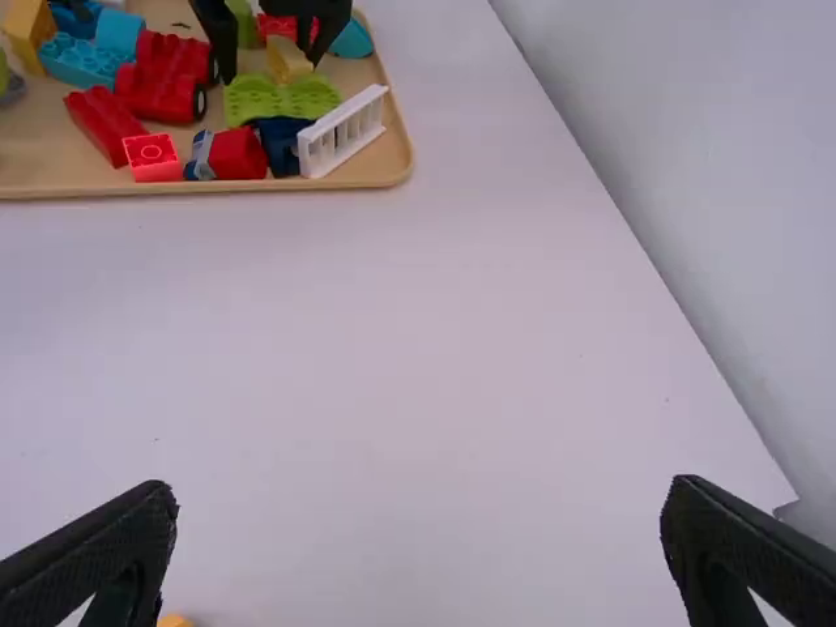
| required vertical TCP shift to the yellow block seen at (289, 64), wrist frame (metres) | 0.079 up |
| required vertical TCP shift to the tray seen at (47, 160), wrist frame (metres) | 0.017 up |
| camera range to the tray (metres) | 0.364 |
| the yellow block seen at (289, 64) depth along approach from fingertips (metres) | 0.402 |
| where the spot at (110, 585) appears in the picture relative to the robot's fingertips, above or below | below |
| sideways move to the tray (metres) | 0.269 left |
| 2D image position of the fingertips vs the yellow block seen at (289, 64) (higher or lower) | lower |
